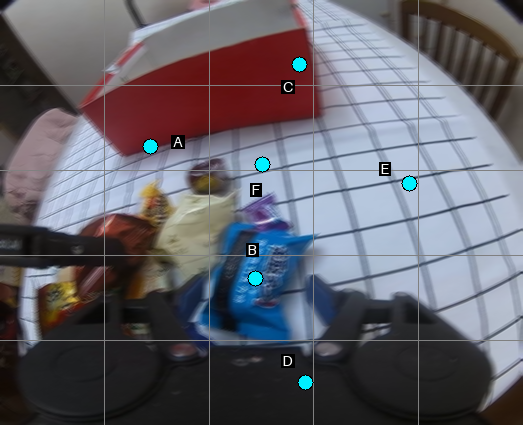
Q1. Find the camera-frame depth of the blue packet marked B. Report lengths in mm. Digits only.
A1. 147

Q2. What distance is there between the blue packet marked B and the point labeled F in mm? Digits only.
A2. 129

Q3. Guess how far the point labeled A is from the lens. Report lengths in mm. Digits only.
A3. 303

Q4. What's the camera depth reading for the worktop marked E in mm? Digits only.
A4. 187

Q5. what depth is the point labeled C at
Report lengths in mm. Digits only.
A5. 187

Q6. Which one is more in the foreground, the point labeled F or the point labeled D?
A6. point labeled D

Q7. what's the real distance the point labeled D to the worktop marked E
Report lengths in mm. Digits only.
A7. 202

